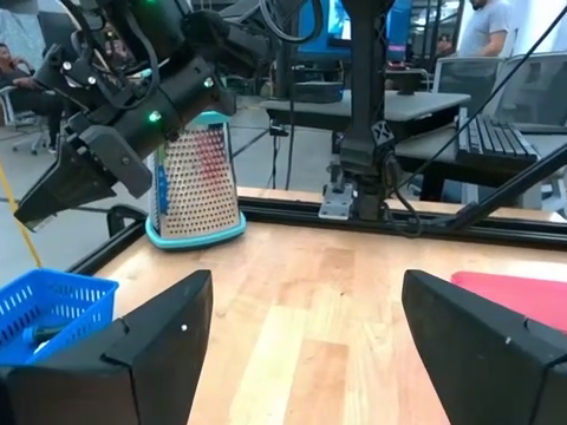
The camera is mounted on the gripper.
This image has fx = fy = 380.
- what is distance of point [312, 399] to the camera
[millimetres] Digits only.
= 335
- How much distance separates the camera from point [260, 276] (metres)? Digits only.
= 0.521
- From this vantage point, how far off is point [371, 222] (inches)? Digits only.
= 25.9
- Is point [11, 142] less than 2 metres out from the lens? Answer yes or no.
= No
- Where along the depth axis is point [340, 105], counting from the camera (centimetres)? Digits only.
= 109.8
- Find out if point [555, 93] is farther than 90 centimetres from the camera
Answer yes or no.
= Yes
